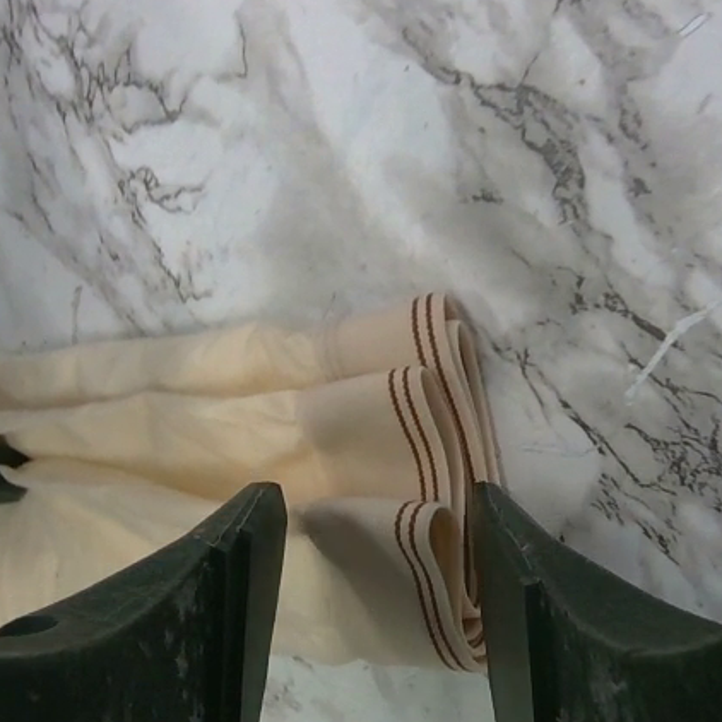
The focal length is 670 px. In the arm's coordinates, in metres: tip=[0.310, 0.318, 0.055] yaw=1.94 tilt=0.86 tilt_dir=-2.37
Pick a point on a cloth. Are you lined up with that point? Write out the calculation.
Cloth: at (358, 413)
Going straight down, the gripper lands at: (415, 480)
Error right in the picture ≈ -0.014 m
Error up in the picture ≈ 0.017 m
Picture right, in the arm's axes = (cos(yaw), sin(yaw)) = (cos(1.94), sin(1.94)) = (-0.361, 0.933)
Picture up, in the arm's axes = (-sin(yaw), cos(yaw)) = (-0.933, -0.361)
Move = error right × picture right + error up × picture up = -0.014 × (-0.361, 0.933) + 0.017 × (-0.933, -0.361) = (-0.011, -0.019) m
New position = tip + move = (0.310, 0.318) + (-0.011, -0.019) = (0.299, 0.299) m
Distance to move = √((-0.011)² + (-0.019)²) = 0.022 m
Lined up (within 0.02 m)? 0.022 ≥ 0.02, so no
